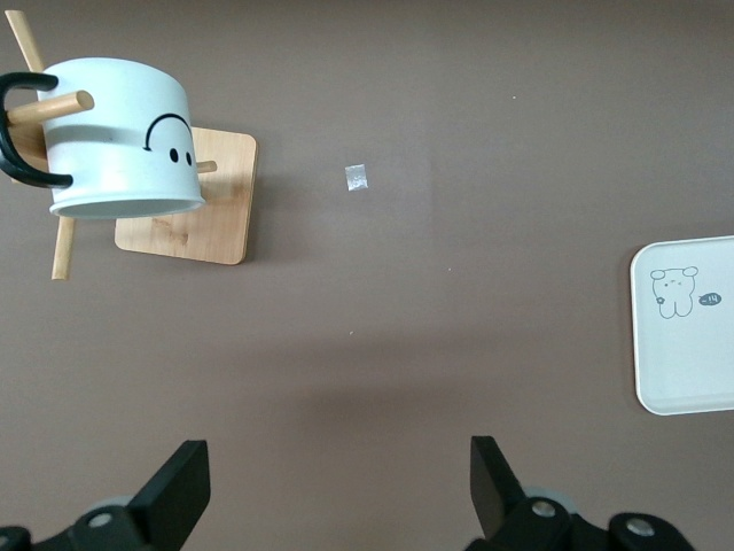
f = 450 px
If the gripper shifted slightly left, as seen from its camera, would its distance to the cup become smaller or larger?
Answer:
smaller
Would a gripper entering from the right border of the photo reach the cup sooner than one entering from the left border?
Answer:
no
